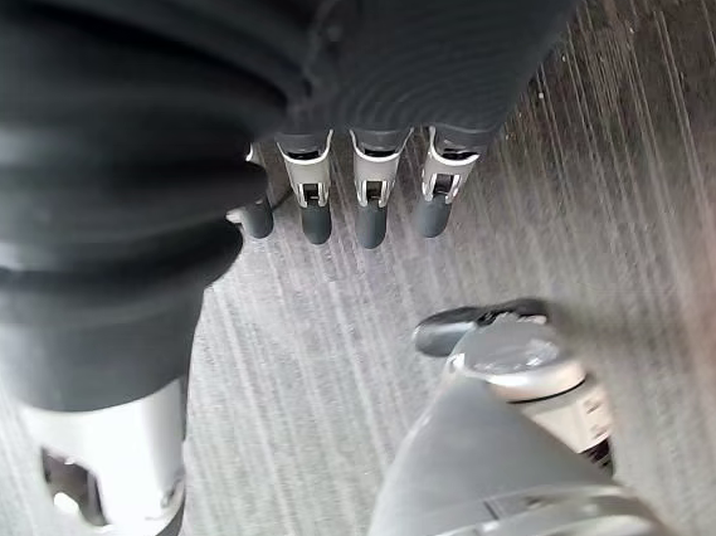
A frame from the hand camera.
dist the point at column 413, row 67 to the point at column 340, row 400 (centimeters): 60.4
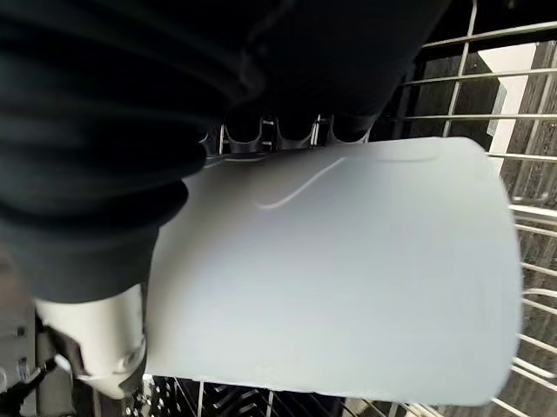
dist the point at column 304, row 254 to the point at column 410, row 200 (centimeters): 3.6
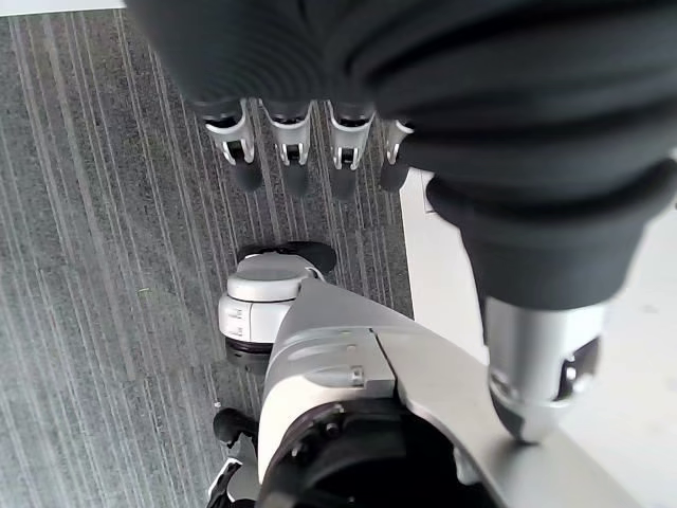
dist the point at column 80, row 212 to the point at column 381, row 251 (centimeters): 55.1
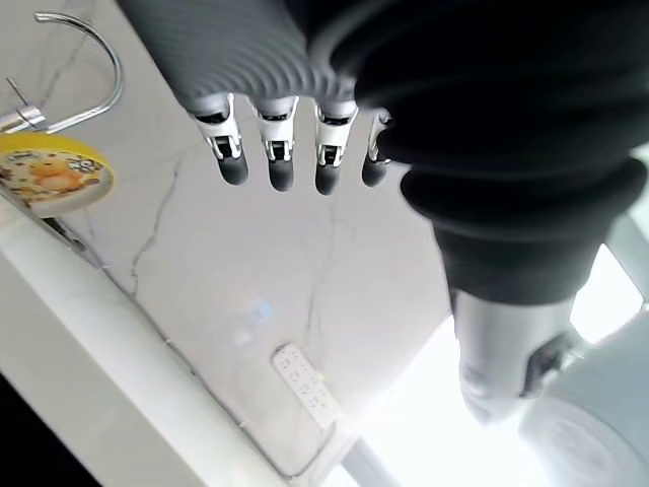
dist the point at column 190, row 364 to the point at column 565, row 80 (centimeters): 80.5
